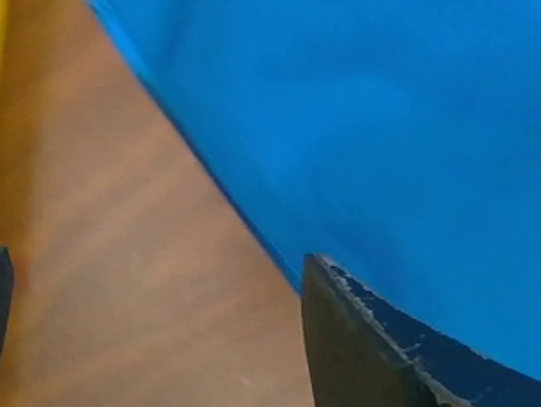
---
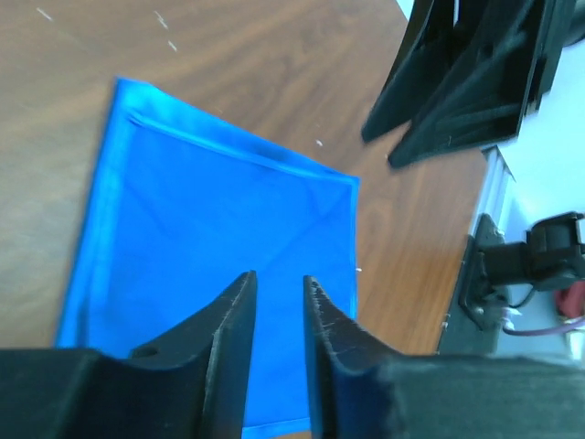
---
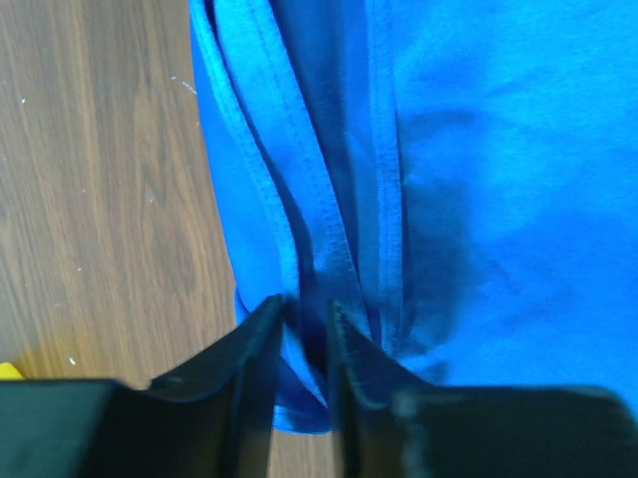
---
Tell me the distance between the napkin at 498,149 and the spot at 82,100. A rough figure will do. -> The distance is about 219 millimeters.
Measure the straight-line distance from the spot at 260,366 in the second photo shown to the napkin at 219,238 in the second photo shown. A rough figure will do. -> approx 104 millimeters
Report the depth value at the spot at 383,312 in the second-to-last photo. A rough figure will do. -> About 392 millimeters.
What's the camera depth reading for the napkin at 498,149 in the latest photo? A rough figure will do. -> The depth is 128 millimeters.
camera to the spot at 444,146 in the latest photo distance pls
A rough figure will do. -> About 135 millimeters from the camera.
